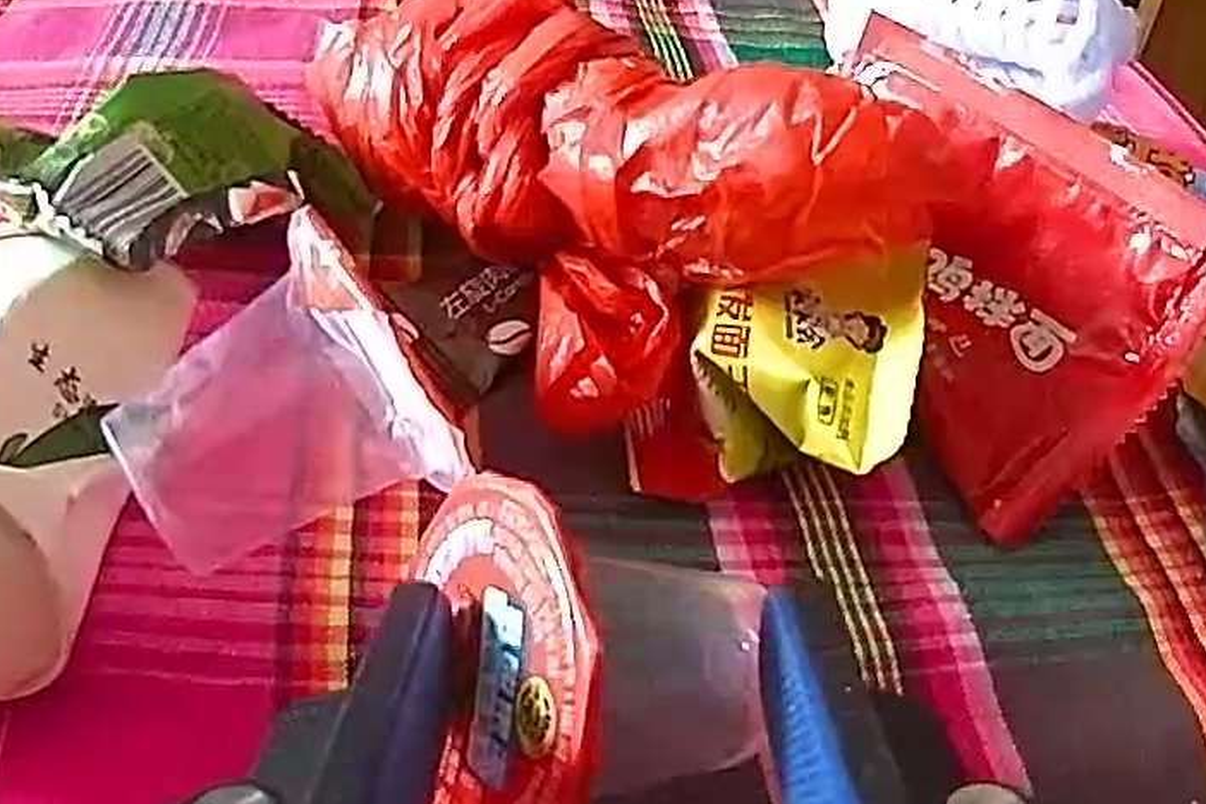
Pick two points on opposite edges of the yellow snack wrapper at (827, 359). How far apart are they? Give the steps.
Physical size: about 3.6 cm
Endpoints: (692, 357), (919, 362)
Size in the image = sqrt((919 - 692)^2 + (362 - 357)^2) = 227 px
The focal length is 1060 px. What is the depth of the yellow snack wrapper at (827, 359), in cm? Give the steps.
Distance from the camera = focal length * physical size / size in the image = 1060 * 3.6 / 227 = 16.8 cm
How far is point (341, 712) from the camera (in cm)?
9.0
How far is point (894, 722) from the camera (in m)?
0.09
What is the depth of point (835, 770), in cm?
8.4
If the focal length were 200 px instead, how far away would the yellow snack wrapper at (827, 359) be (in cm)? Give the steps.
Distance from the camera = focal length * physical size / size in the image = 200 * 3.6 / 227 = 3.2 cm
